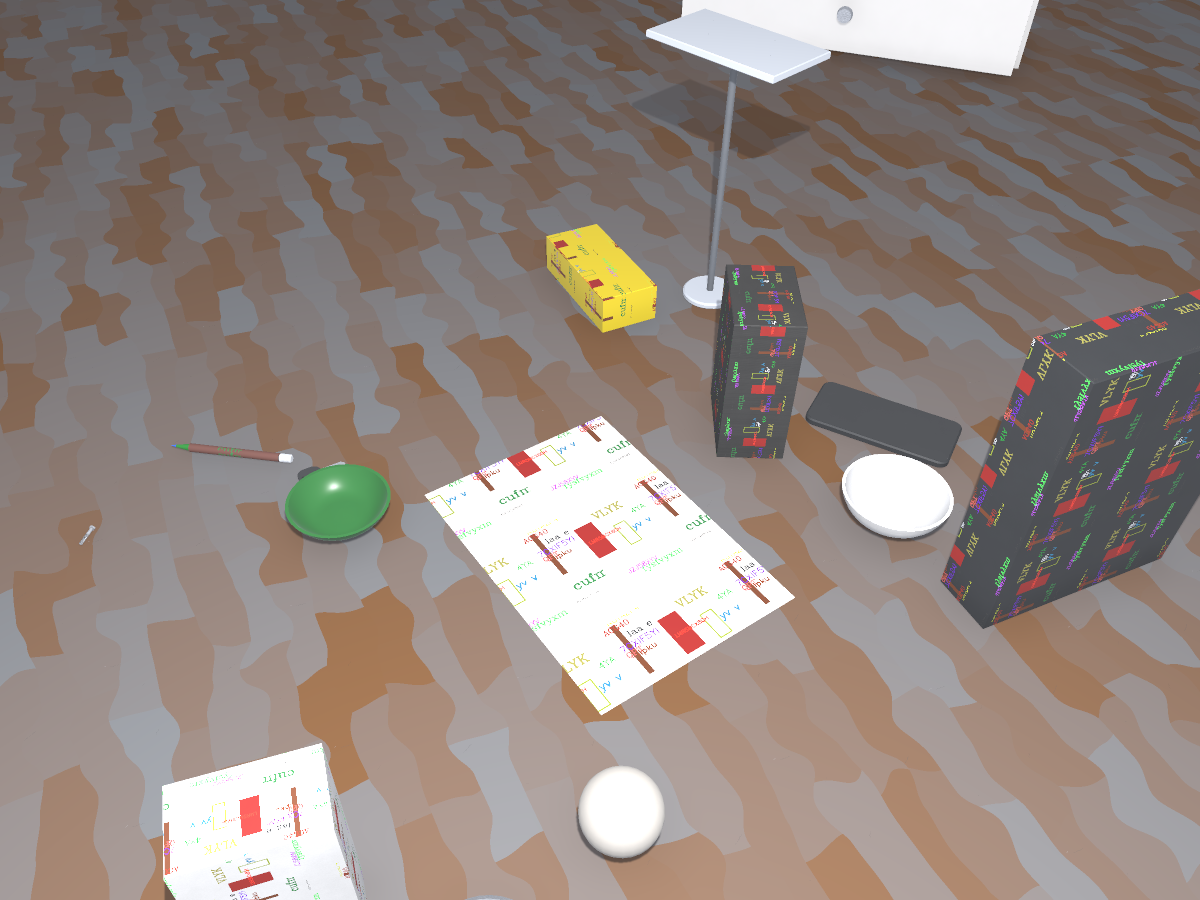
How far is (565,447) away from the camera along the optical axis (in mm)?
1018

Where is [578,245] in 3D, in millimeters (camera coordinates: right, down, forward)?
(-26, -251, 1219)

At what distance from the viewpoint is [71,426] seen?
1.03 m

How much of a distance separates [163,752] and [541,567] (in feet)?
1.11

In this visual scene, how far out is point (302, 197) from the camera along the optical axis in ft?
4.56

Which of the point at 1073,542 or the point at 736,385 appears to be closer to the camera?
the point at 1073,542

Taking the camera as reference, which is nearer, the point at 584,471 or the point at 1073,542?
the point at 1073,542

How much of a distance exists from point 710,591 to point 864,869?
0.867ft

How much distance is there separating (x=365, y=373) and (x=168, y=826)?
0.63m

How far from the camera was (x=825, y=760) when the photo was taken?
0.76 m

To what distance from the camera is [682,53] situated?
1.80 m

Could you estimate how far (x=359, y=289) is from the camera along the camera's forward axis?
1.22 m

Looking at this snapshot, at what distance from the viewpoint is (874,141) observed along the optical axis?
1.55 meters

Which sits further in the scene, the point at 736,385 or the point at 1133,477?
the point at 736,385

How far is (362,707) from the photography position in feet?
2.59

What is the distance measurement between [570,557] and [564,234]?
49.3 cm

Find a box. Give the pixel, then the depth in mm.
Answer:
[757, 360], 927 mm

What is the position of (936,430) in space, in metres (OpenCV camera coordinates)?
(0.350, -0.020, 1.036)

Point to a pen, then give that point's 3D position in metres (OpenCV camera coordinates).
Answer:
[236,452], at (-0.363, 0.003, 0.993)
